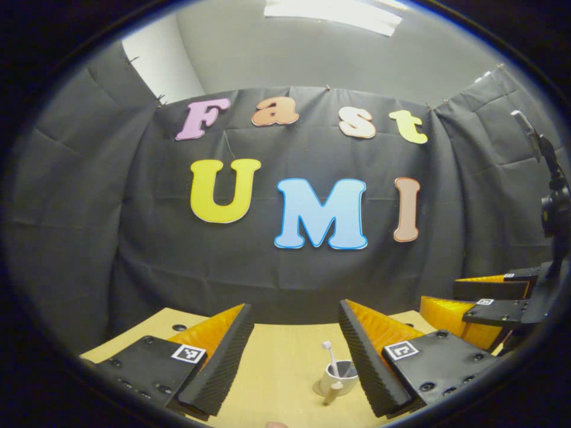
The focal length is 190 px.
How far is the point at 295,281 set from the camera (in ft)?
2.078

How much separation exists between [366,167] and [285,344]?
77.7 cm

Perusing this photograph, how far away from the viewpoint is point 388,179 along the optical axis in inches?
25.12

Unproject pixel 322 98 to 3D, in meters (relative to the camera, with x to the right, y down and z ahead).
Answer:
(0.154, -0.574, 0.675)

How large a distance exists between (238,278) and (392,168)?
2.474ft

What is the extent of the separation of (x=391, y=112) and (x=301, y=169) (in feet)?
1.814

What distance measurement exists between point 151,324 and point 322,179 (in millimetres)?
906

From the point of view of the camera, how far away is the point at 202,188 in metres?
0.654

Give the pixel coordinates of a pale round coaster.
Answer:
(317, 389)

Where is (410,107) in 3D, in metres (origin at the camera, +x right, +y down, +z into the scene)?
(0.612, -0.609, 0.649)

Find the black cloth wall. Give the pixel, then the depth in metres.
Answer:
[289, 261], 0.641 metres

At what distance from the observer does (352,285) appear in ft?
2.077

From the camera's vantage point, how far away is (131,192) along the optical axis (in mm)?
636

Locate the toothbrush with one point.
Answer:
(333, 365)

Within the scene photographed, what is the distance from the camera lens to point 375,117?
2.176 feet

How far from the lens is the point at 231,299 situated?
632mm

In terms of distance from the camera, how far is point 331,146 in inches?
25.96
